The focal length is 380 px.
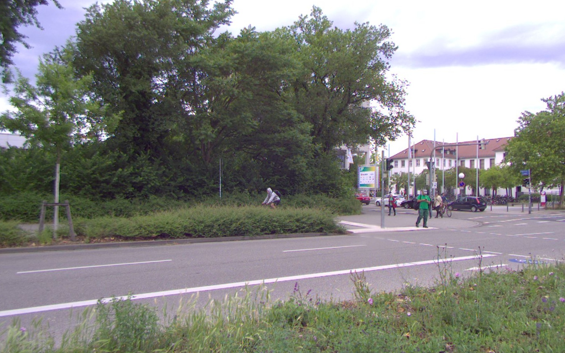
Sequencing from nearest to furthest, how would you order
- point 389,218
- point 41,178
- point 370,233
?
point 370,233
point 41,178
point 389,218

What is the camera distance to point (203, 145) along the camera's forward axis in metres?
27.8

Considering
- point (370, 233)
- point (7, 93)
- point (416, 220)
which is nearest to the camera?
point (7, 93)

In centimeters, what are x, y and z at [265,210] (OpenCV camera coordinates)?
(-63, 119, 1388)

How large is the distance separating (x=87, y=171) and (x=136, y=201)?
251 cm

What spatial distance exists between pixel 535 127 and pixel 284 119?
106ft

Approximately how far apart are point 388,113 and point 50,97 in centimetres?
2704

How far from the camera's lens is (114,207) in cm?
1688

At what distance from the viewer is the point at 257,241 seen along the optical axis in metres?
11.4

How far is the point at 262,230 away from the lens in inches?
539

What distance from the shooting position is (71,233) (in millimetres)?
11482

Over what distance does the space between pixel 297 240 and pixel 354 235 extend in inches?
111

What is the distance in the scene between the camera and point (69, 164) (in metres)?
16.8

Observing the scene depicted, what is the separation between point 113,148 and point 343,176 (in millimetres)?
14754

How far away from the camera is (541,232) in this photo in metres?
15.3

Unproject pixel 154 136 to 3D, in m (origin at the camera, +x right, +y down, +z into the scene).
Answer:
(-6.38, -1.90, 18.67)

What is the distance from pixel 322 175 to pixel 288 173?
2385 mm

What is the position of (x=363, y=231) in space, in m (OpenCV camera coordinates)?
(3.17, 2.10, 14.91)

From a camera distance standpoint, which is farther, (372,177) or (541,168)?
(372,177)

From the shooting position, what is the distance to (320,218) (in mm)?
14863

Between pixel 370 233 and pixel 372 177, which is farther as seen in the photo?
pixel 372 177

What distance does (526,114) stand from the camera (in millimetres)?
41254

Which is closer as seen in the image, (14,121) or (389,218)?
(14,121)
